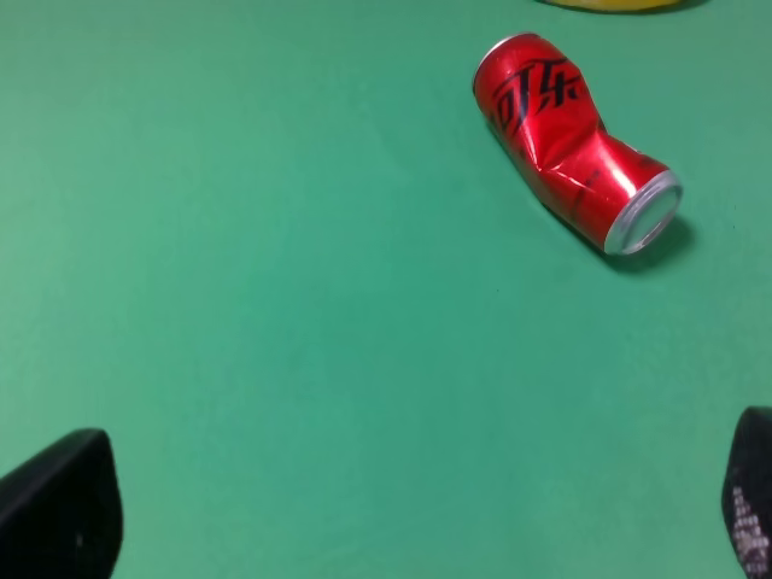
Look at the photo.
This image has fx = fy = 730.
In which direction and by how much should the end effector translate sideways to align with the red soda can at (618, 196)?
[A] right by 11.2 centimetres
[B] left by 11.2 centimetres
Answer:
[A]
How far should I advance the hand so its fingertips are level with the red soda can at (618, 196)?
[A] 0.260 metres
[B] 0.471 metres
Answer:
[A]
